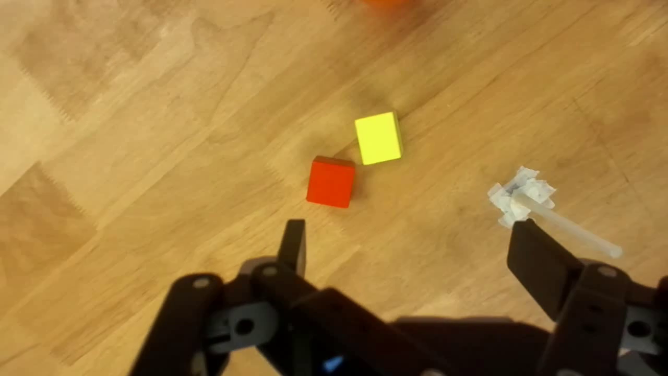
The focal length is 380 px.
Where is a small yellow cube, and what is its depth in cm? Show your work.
Pixel: (379, 137)
Opposite edges: (374, 115), (384, 160)
Span in pixels = √((384 - 374)² + (160 - 115)²) = 46 px
Actual span ≈ 3.3 cm
Depth = focal length × actual span / span in pixels = 380 × 3.3 / 46 = 27.3 cm
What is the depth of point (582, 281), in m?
0.11
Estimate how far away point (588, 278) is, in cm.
11.2
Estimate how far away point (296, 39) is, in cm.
29.4
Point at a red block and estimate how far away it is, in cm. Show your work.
Pixel: (332, 171)
Opposite edges: (327, 204), (335, 159)
Span in pixels = √((335 - 327)² + (204 - 159)²) = 46 px
Actual span ≈ 3.5 cm
Depth = focal length × actual span / span in pixels = 380 × 3.5 / 46 = 28.9 cm
